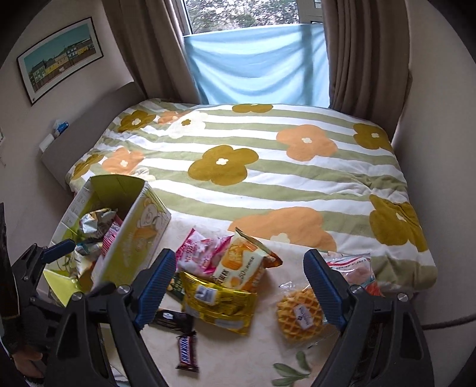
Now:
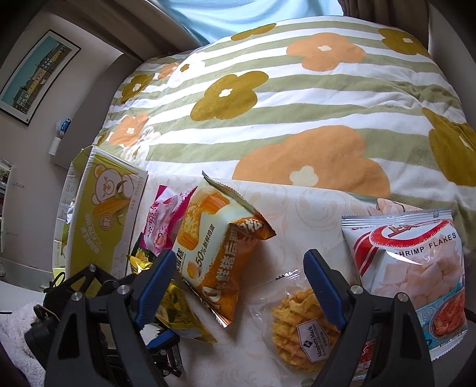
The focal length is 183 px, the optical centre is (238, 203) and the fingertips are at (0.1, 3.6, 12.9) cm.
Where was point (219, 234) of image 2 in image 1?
[257, 262]
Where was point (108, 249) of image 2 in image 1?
[134, 266]
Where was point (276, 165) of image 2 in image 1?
[262, 229]
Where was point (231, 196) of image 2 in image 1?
[256, 244]
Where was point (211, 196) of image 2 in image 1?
[247, 243]
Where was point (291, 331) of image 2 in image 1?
[290, 312]
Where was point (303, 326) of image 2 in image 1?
[296, 307]
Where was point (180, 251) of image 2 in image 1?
[225, 271]
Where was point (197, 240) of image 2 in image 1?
[241, 264]
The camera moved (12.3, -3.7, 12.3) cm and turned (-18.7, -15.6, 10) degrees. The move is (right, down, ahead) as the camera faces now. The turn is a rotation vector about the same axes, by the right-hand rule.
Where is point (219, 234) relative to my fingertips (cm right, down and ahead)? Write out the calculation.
In image 1: (257, 262)
Lens distortion: small
Without the rotation = (257, 262) rotated by (18.7, 15.6, -10) degrees = (313, 194)
Parallax in x = 313 − 219 = 94 px
Pixels from centre = 313 − 238 = 75 px
Depth = (focal length × move right − pixels from centre × move ahead) ÷ parallax = (183 × 12.3 − 75 × 12.3) ÷ 94 = (2250.9 − 922.5) ÷ 94 = 1328.4 ÷ 94 = 14.1 cm
Right of the camera = (x − centre x) × depth ÷ focal length = (219 − 238) × 14.1 ÷ 183 = -1.5 cm
Down from the camera = (y − centre y) × depth ÷ focal length = (234 − 203) × 14.1 ÷ 183 = 2.4 cm
Offset = (right, down, depth) − fingertips = (-1.5, 2.4, 14.1) − (0.1, 3.6, 12.9) = (-1.6, -1.2, 1.2) cm
Would the fingertips close on that exact spot? maybe
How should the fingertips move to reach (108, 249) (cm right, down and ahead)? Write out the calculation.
In image 1: (134, 266)
Lens distortion: too large to triangulate
Depth ≈ 24.3 cm
Right of the camera ≈ -21.9 cm
Down from the camera ≈ 7.8 cm
Offset = (right, down, depth) − fingertips = (-21.9, 7.8, 24.3) − (0.1, 3.6, 12.9) = (-22.0, 4.2, 11.4) cm
Would the fingertips close on that exact spot? no
